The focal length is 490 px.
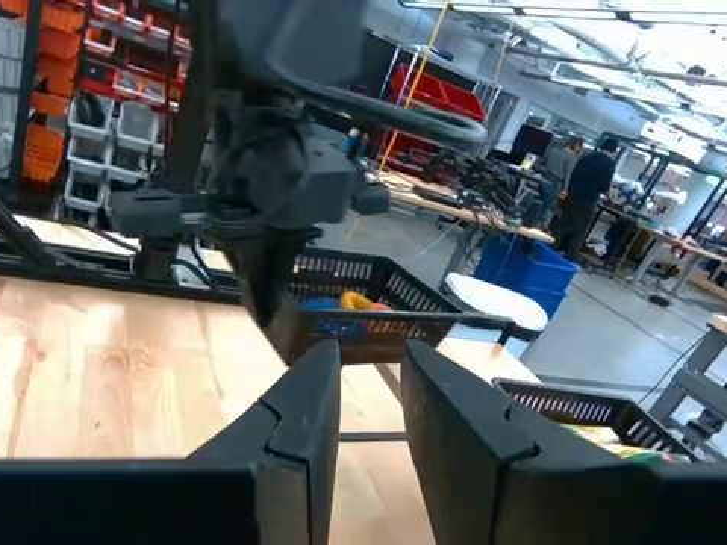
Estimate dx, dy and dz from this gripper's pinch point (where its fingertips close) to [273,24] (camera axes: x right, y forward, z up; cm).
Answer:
(-4.1, 10.3, 12.8)

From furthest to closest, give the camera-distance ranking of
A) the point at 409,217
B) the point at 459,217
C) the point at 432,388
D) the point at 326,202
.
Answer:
1. the point at 409,217
2. the point at 459,217
3. the point at 326,202
4. the point at 432,388

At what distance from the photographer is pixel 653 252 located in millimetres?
5183

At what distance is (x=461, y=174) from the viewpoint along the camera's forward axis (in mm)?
3202

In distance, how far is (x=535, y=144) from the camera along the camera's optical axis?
15.924ft

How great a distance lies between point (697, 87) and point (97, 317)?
5.931 m

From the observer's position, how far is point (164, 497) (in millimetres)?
34

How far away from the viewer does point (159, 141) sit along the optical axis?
2.157m

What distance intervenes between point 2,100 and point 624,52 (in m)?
5.319

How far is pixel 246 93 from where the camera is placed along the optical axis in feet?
0.902

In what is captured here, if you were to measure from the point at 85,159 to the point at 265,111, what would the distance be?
84.81 inches

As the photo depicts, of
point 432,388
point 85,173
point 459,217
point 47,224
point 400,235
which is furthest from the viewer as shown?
point 400,235

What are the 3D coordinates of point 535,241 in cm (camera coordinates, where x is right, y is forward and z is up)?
(110.1, 328.0, 20.0)

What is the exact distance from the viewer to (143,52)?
6.536ft

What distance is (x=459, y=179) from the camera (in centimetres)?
318.2

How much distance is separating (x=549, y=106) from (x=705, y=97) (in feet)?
4.558

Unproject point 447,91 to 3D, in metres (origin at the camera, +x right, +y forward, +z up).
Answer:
(0.772, 4.656, 1.685)

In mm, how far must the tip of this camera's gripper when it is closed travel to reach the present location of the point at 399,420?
548

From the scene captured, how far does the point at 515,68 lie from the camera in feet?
16.942

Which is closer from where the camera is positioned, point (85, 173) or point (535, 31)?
point (85, 173)

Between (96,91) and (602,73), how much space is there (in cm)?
485.9

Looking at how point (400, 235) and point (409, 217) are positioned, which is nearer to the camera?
point (400, 235)

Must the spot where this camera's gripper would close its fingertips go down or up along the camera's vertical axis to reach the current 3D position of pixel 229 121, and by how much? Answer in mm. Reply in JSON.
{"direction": "up", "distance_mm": 107}

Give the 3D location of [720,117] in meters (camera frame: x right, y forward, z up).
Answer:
(3.409, 5.007, 1.492)

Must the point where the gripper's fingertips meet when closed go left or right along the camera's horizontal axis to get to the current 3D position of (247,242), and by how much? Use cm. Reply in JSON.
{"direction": "left", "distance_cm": 7.3}

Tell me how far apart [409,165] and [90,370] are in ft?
9.103

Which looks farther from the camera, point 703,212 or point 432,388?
point 703,212
